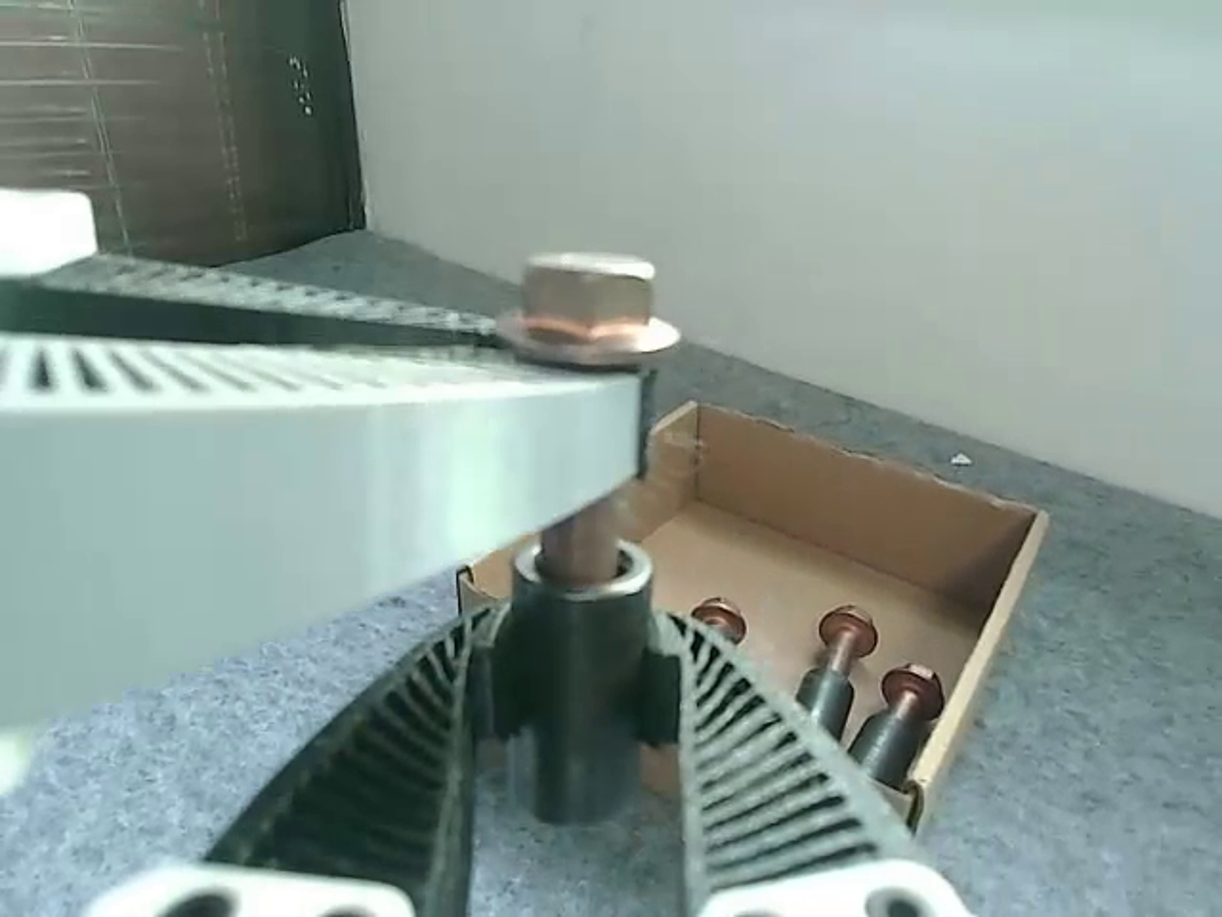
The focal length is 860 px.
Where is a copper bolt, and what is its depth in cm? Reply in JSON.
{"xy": [718, 606], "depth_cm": 31.2}
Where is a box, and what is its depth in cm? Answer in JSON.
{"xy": [757, 514], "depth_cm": 38.8}
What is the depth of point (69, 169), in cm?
57.9
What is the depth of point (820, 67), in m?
0.447
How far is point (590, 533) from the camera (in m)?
0.108
